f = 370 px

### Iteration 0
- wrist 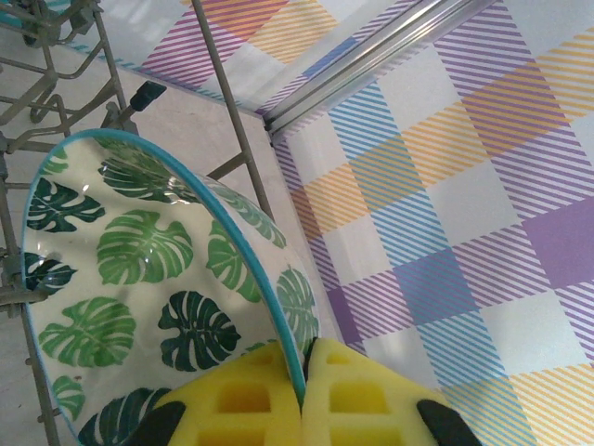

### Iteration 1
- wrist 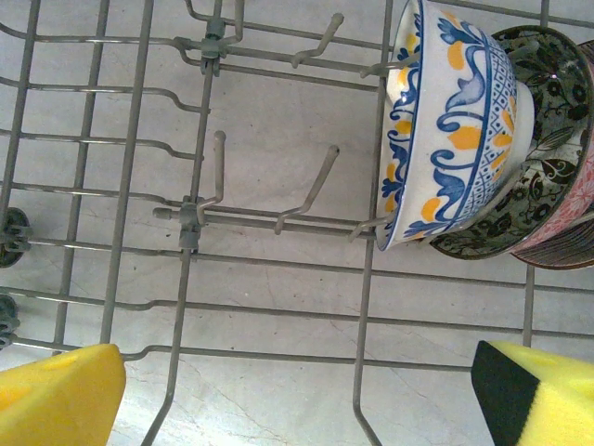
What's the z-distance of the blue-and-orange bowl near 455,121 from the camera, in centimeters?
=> 13.3 centimeters
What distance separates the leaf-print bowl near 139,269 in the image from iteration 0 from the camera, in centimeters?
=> 14.9 centimeters
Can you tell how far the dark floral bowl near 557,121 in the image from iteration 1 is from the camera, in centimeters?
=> 19.7 centimeters
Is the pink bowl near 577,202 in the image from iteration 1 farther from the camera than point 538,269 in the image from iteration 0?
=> No
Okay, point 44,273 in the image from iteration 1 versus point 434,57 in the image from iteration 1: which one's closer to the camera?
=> Point 434,57 in the image from iteration 1
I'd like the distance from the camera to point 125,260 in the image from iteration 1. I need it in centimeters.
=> 23.9 centimeters
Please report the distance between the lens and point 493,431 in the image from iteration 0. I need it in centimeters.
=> 46.8 centimeters
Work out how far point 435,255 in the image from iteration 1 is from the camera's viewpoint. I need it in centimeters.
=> 26.2 centimeters
